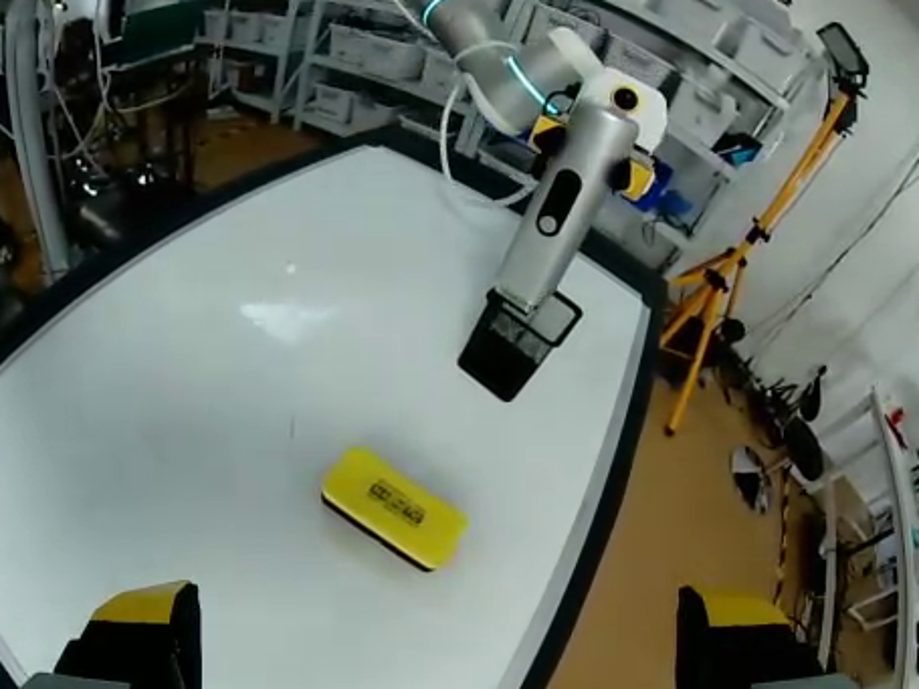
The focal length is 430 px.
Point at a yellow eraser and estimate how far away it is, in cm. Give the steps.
Pixel: (417, 524)
Opposite edges: (331, 467), (455, 550)
Size in pixels = sqrt((455 - 331)**2 + (550 - 467)**2) = 149 px
Physical size ~ 11.2 cm
Distance = focal length * physical size / size in pixels = 430 * 11.2 / 149 = 32.3 cm
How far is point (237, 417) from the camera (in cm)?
33.9
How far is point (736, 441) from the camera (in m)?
1.808
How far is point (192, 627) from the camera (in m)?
0.078
